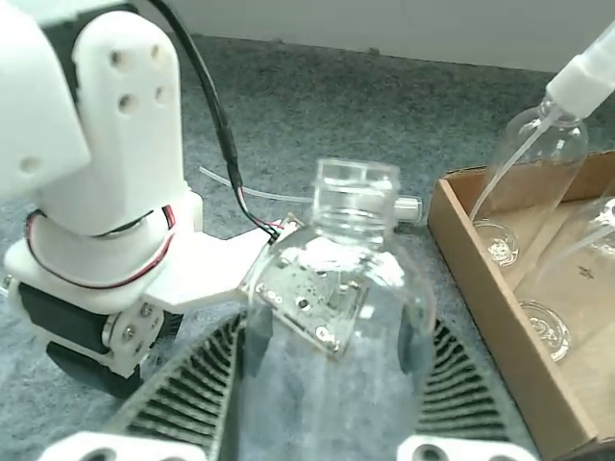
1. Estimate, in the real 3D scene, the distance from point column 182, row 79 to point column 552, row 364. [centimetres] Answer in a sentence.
The direct distance between point column 182, row 79 and point column 552, row 364 works out to 35.5 cm.
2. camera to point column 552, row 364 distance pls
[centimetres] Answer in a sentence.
Judging by eye, point column 552, row 364 is 19.1 cm from the camera.
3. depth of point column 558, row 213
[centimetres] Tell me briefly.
Point column 558, row 213 sits 29.8 cm from the camera.
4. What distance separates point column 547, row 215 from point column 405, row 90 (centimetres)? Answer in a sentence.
Between point column 547, row 215 and point column 405, row 90, the distance is 19.6 cm.
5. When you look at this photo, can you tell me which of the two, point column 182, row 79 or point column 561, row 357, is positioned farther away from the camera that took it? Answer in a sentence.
Of point column 182, row 79 and point column 561, row 357, the more distant from the viewpoint is point column 182, row 79.
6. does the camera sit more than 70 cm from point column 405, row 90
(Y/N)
N
